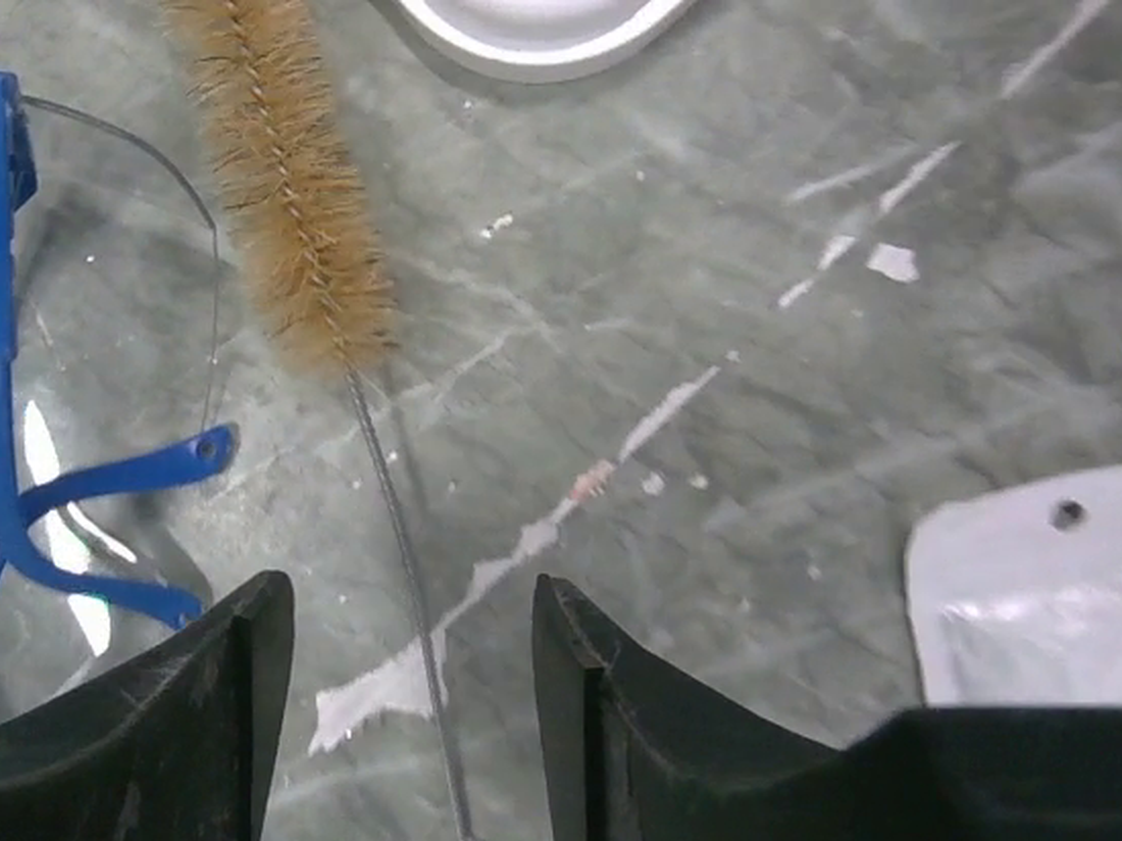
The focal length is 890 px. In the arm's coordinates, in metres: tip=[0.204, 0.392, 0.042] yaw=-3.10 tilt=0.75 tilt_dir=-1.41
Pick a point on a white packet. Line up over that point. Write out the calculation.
White packet: pixel (1076, 592)
Going straight down, the gripper lands at: (437, 557)
Offset right in the image: about 0.123 m
Offset up in the image: about -0.005 m
Image right, in the arm's axes = (cos(yaw), sin(yaw)) = (cos(-3.10), sin(-3.10)) = (-0.999, -0.042)
Image up, in the arm's axes = (-sin(yaw), cos(yaw)) = (0.042, -0.999)
Move = offset right * image right + offset up * image up = 0.123 * (-0.999, -0.042) + (-0.005) * (0.042, -0.999) = (-0.123, 0.000) m
Target = tip + move = (0.204, 0.392) + (-0.123, 0.000) = (0.081, 0.392) m
Length of the move = sqrt((-0.123)^2 + 0.000^2) = 0.123 m
Lined up before moving (within 0.02 m)? 0.123 >= 0.02, so no
